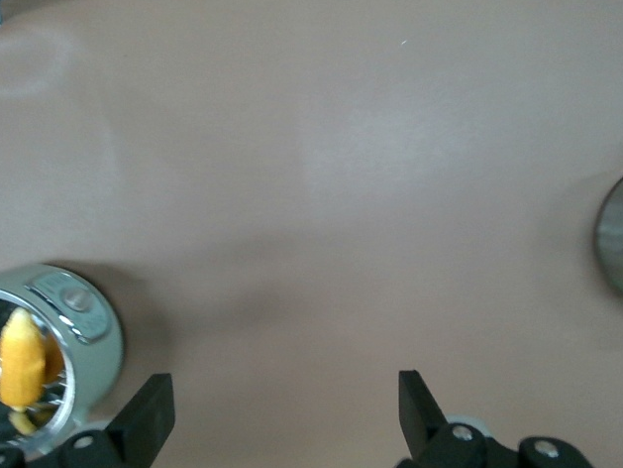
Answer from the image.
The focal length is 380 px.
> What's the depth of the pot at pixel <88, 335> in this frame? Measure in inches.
About 21 inches
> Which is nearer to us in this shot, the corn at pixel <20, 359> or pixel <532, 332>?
The corn at pixel <20, 359>
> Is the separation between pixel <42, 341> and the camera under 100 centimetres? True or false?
True
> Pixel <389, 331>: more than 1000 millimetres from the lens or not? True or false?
False
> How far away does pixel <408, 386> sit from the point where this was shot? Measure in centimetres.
About 14 centimetres
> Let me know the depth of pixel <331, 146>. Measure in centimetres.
About 57 centimetres
